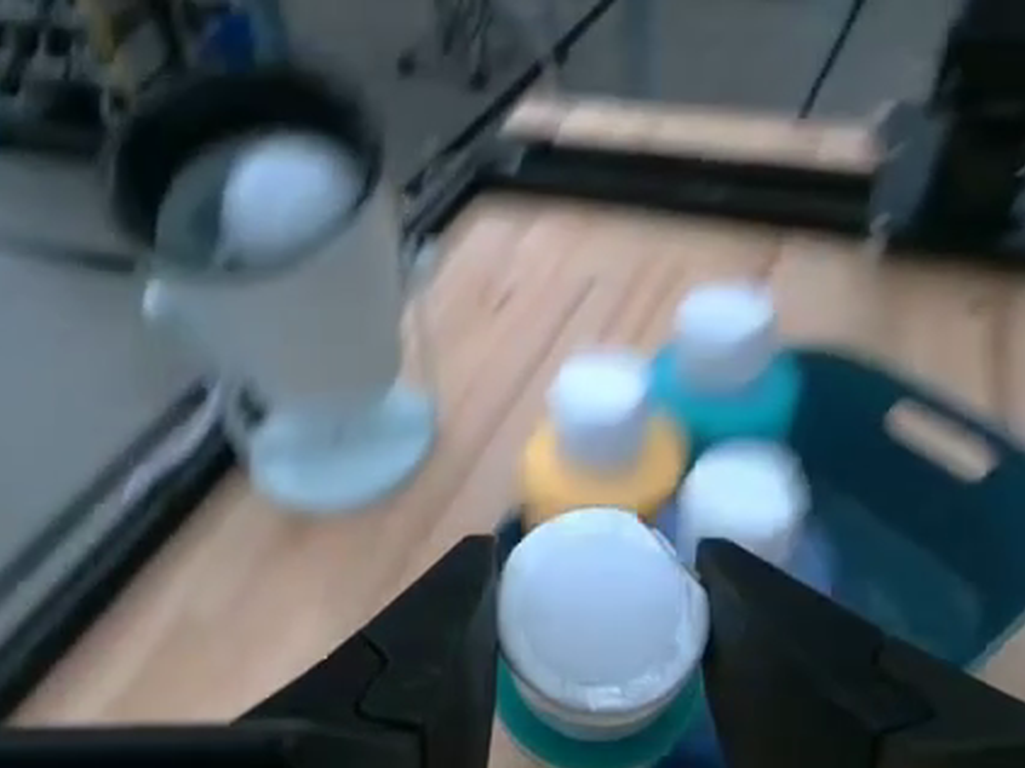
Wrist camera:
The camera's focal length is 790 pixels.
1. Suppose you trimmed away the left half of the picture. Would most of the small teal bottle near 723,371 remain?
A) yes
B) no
A) yes
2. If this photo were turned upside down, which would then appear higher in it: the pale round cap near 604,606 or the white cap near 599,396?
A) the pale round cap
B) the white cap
A) the pale round cap
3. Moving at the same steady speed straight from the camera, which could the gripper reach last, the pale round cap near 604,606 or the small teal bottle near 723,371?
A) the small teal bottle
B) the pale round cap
A) the small teal bottle
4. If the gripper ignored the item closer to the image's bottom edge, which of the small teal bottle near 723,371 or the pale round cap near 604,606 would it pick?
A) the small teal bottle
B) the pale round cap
A) the small teal bottle
